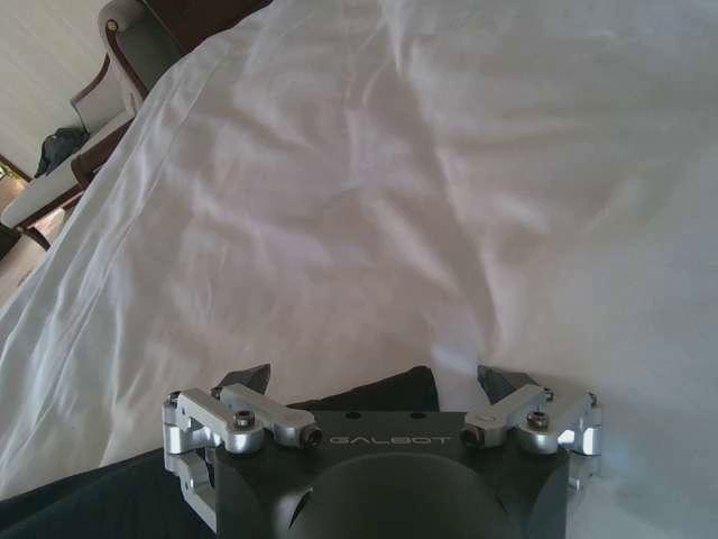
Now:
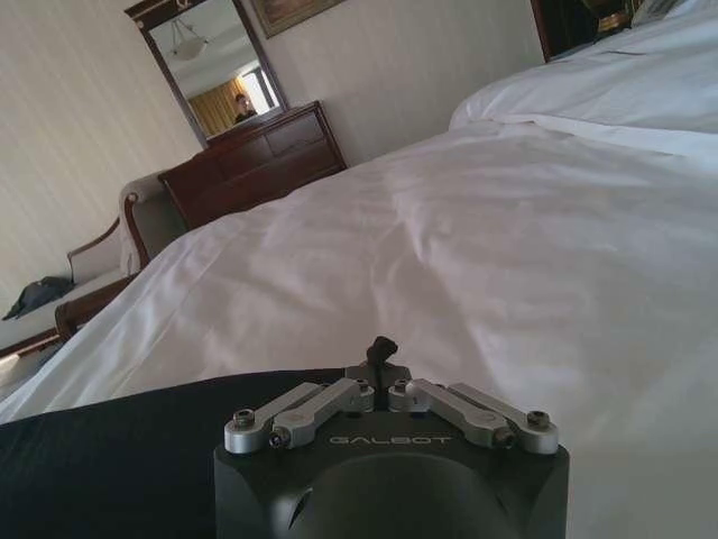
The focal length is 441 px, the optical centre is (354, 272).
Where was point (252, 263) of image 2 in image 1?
[234, 95]
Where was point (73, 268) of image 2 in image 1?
[81, 116]
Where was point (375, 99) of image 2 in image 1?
out of view
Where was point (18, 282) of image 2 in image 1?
[35, 138]
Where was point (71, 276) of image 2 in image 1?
[82, 125]
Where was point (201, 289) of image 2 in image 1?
[186, 131]
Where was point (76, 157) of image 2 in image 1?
out of view
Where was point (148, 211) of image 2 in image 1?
[137, 38]
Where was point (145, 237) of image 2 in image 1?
[140, 70]
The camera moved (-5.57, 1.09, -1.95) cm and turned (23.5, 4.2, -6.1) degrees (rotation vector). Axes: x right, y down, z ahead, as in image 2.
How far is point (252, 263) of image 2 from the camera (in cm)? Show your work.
Same point in image 1: (234, 95)
Lens distortion: small
Without the rotation = (234, 95) rotated by (-23.5, -4.2, 6.1) degrees = (218, 270)
Shift in x = 218 - 252 = -34 px
Pixels from centre = 218 - 354 = -136 px
Depth = (focal length * move right - pixels from centre * move ahead) / shift = (441 * (-5.57) - (-136) * (-1.95)) / (-34) = (-2456.37 - 265.2) / (-34) = -2721.57 / (-34) = 80.0 cm
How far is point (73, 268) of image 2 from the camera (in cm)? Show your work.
Same point in image 1: (81, 116)
Lens distortion: small
Without the rotation = (81, 116) rotated by (-23.5, -4.2, 6.1) degrees = (64, 271)
Shift in x = 64 - 73 = -9 px, too small to triangulate
Depth by eye ≈ 350.1 cm
